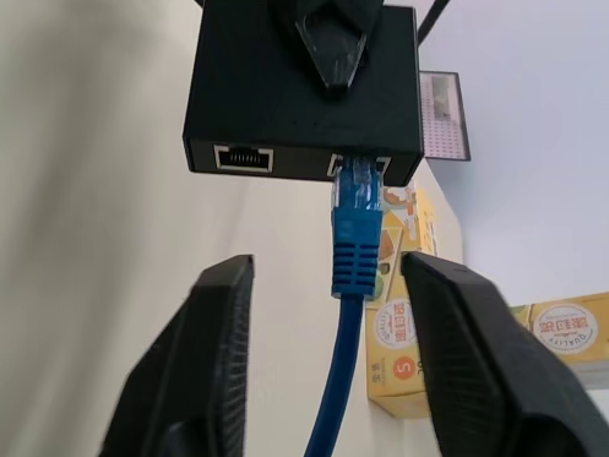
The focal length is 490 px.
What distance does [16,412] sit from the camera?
0.144m

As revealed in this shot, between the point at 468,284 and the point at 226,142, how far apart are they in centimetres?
6.4

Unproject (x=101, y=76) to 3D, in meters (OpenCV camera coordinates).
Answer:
(-0.095, -0.071, 0.220)

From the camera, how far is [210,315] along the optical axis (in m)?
0.075

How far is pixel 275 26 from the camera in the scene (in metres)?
0.123

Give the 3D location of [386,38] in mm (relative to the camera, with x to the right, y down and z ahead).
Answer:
(21, -49, 124)

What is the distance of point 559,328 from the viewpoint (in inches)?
15.44

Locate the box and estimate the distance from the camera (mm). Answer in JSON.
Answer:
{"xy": [306, 90], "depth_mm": 118}

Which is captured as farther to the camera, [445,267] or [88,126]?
[88,126]

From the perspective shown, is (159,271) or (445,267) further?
(159,271)

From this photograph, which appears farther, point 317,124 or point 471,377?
point 317,124

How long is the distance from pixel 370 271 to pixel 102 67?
0.183m

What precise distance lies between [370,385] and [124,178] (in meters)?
0.256

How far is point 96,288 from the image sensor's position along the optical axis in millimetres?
186

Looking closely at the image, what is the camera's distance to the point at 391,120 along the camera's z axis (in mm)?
117

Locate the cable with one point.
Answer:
[352, 253]

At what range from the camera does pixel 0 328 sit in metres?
0.147

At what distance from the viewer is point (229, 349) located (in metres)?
0.071

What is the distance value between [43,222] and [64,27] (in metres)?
0.096
